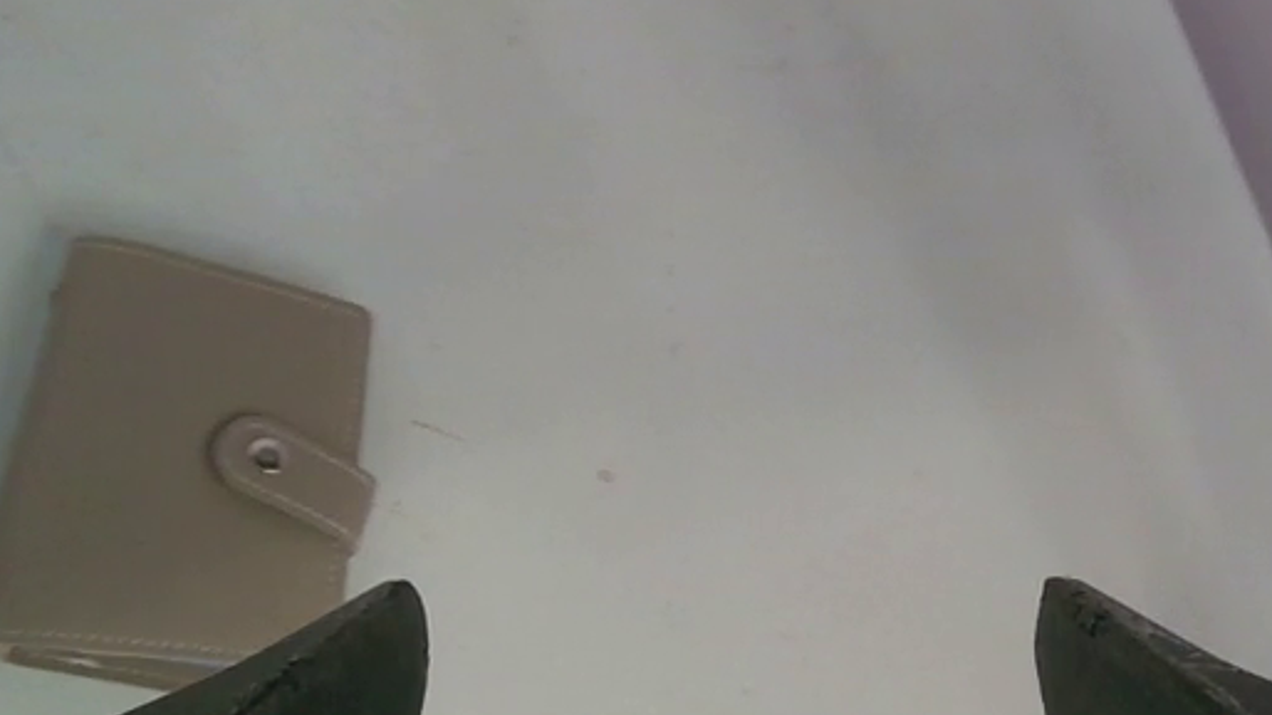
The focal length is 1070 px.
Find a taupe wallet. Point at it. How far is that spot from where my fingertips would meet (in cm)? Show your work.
Where the fingertips would meet: at (729, 606), depth ≈ 14.9 cm
Taupe wallet: at (184, 498), depth ≈ 26.0 cm
Ahead = object depth - fingertip depth = 26.0 - 14.9 = 11.1 cm
Right of the fingertips ≈ -13.5 cm
Down from the fingertips ≈ -1.3 cm
Total distance = √(ahead² + right² + down²) = √(11.1² + (-13.5)² + (-1.3)²) = 17.5 cm
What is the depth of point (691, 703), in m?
0.35
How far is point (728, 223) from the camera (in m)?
0.41
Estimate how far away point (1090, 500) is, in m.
0.50
